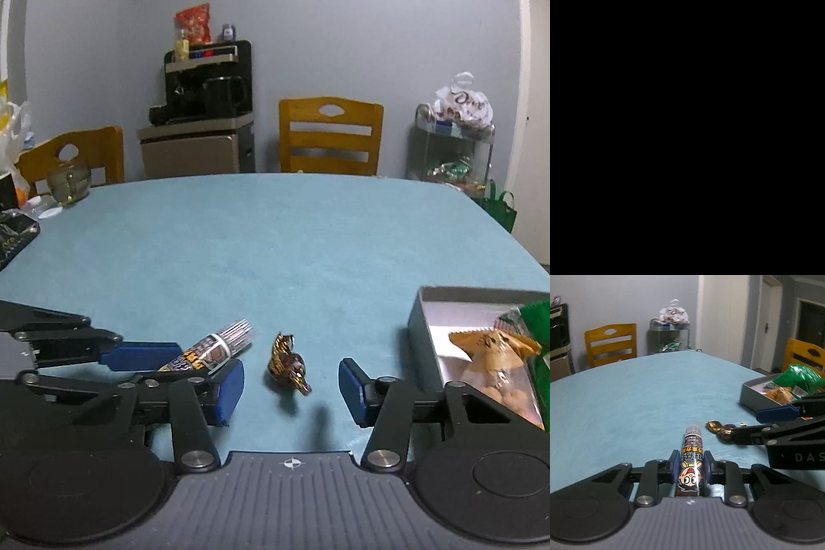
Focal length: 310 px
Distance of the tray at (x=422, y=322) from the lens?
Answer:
7.3 inches.
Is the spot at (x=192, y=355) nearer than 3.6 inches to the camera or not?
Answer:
No.
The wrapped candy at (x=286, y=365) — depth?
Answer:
7.2 inches.
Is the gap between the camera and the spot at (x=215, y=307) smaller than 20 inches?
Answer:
Yes.
